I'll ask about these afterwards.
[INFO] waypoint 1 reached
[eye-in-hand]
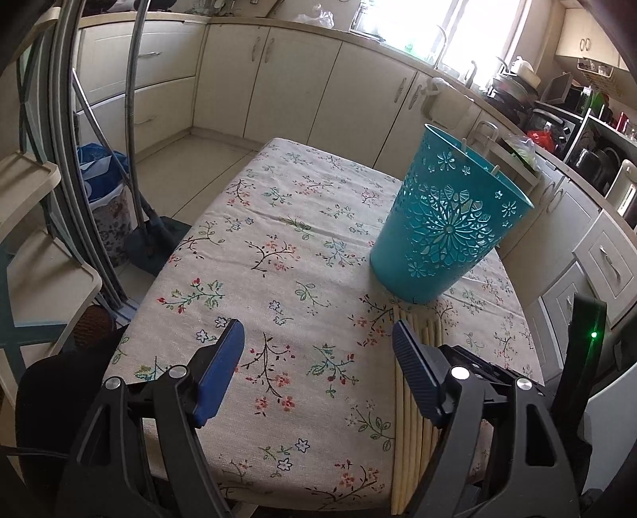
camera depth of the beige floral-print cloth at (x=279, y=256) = 9.3 in
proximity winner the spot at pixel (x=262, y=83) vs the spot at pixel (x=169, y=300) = the spot at pixel (x=169, y=300)
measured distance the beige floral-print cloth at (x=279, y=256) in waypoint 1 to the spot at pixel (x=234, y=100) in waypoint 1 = 50.3 in
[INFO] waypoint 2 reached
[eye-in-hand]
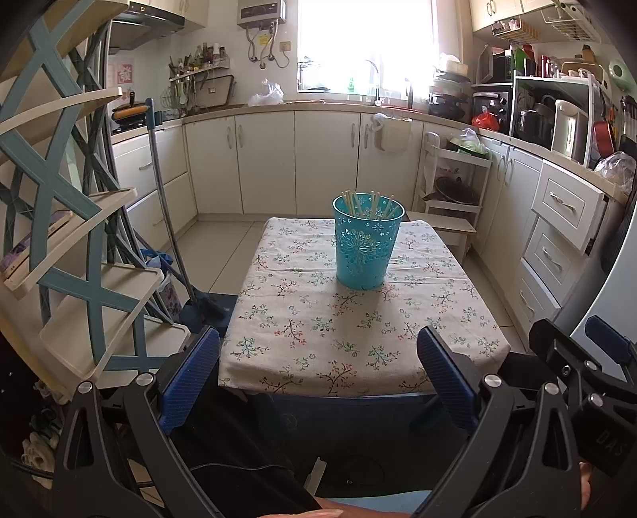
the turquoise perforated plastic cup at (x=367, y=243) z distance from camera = 16.1 in
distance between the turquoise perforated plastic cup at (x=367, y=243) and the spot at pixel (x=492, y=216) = 44.0 in
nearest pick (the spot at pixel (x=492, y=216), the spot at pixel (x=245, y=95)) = the spot at pixel (x=492, y=216)
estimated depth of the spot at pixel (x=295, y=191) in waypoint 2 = 59.0 in
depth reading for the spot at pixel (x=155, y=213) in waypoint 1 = 23.4 in
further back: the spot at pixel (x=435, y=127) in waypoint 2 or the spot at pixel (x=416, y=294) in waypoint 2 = the spot at pixel (x=435, y=127) in waypoint 2
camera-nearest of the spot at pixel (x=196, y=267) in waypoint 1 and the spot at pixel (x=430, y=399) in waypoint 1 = the spot at pixel (x=430, y=399) in waypoint 1
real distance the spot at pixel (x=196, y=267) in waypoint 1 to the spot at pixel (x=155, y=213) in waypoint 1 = 22.1 in
